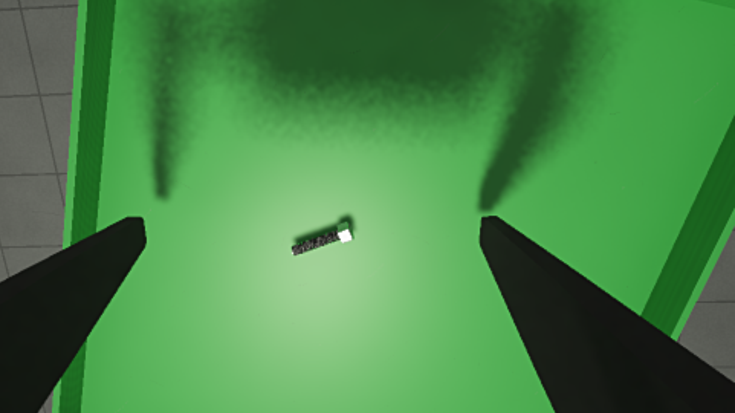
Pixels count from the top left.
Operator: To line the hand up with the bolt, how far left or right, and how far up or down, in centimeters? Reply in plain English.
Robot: Shift it 0.4 centimeters right and 0.8 centimeters down.
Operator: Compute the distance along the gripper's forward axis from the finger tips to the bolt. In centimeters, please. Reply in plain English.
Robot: 0.9 centimeters in the pointing direction.
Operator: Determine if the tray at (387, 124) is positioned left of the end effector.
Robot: nope
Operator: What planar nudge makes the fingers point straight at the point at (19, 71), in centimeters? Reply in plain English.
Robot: Move the gripper 10.1 centimeters left and 4.8 centimeters up.
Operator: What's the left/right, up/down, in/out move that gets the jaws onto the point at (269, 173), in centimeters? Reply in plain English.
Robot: I'd say 1.6 centimeters left, 1.4 centimeters up and 1.5 centimeters forward.
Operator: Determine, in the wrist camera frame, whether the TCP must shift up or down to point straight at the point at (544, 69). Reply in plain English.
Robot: Up, in its own frame.
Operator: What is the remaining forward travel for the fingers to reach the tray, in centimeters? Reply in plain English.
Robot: Close to 1.4 centimeters.
